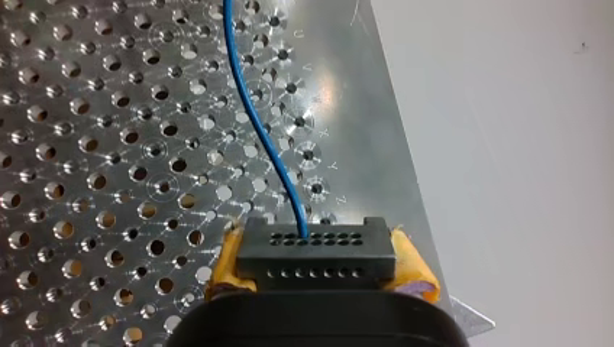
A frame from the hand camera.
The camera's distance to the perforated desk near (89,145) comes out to 22 cm.
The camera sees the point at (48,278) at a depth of 21 cm.
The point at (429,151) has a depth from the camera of 27 cm.
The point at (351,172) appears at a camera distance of 25 cm.
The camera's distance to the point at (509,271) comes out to 28 cm.
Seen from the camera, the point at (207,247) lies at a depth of 23 cm.
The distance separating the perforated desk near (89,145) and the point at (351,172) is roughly 14 cm.
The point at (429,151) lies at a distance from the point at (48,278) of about 22 cm.
